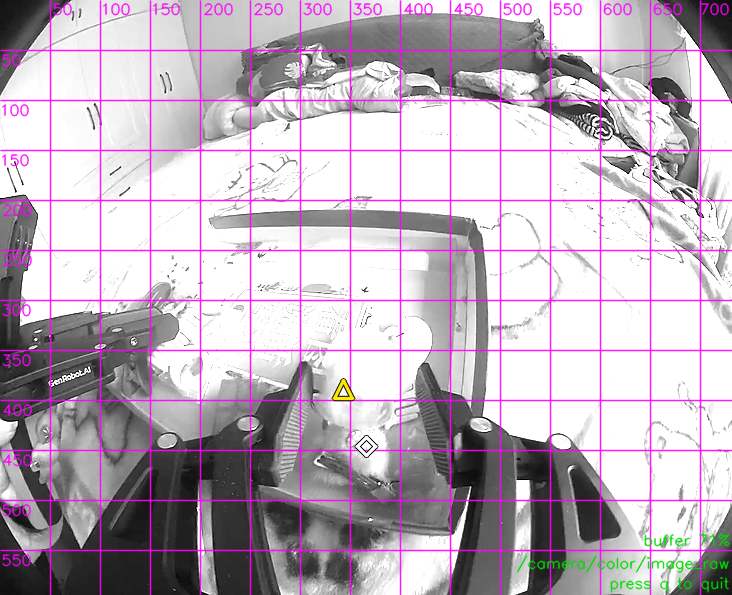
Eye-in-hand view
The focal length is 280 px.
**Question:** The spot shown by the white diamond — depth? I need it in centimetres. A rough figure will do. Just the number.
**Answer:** 12

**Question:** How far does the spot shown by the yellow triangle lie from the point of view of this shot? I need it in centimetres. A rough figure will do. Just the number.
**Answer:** 11

